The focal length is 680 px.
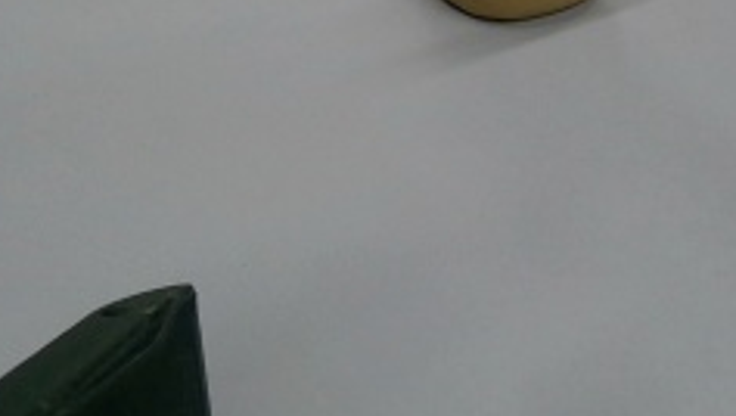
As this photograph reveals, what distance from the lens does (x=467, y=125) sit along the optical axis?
238 mm

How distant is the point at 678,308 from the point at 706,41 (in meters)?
0.163

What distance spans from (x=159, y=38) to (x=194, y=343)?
219 mm

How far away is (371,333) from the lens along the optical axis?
6.72 inches

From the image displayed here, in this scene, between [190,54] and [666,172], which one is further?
[190,54]

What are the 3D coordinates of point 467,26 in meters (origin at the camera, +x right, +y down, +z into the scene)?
(0.044, -0.078, 0.294)

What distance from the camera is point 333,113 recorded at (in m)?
0.245

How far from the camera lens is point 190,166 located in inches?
8.81

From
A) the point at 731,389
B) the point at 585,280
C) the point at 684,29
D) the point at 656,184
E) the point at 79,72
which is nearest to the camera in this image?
the point at 731,389

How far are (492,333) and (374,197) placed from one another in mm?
62

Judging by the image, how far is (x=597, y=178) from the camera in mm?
215

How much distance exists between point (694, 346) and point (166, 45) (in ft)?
0.729

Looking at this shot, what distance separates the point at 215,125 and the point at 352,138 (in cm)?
4.6

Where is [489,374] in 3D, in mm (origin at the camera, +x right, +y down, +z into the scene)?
(30, 40, 160)

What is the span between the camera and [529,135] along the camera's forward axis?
0.234 meters

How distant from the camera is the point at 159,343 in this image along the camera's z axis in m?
0.082

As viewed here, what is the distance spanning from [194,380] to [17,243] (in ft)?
0.434

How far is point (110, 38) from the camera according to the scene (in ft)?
0.933

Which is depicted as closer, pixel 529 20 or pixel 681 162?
pixel 681 162

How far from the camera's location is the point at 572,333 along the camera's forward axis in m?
0.168

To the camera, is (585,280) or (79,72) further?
(79,72)

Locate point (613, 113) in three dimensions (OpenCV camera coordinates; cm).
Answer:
(9.1, -3.5, 24.4)

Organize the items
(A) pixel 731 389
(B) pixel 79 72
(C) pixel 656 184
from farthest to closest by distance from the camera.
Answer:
(B) pixel 79 72, (C) pixel 656 184, (A) pixel 731 389
